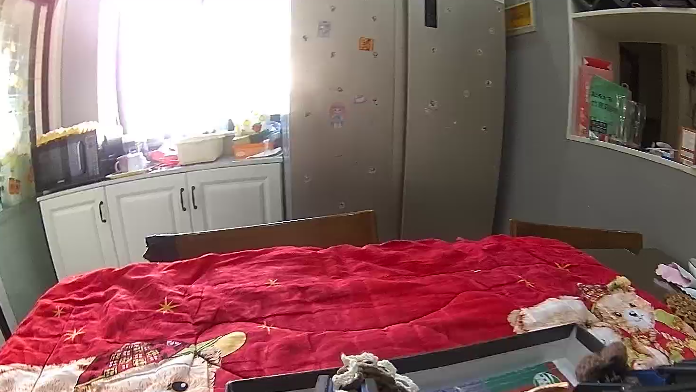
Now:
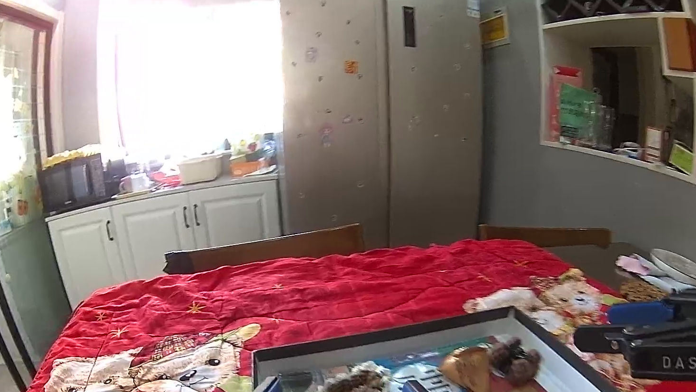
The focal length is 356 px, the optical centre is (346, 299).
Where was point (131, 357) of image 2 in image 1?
[80, 370]
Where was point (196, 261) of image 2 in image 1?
[180, 247]
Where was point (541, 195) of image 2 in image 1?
[565, 193]
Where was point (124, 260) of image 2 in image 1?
[116, 243]
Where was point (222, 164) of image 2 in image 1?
[224, 145]
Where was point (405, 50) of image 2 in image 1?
[425, 30]
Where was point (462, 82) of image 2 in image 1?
[485, 68]
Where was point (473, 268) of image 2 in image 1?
[511, 269]
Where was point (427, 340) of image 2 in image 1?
[472, 369]
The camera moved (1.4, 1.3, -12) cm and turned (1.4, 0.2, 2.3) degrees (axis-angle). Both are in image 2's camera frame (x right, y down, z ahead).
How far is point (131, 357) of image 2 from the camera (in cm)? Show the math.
In image 1: (80, 370)
Lens distortion: too large to triangulate
Estimated depth ≈ 39.0 cm
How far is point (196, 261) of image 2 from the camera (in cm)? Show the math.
In image 1: (180, 247)
Lens distortion: too large to triangulate
Estimated depth ≈ 74.6 cm
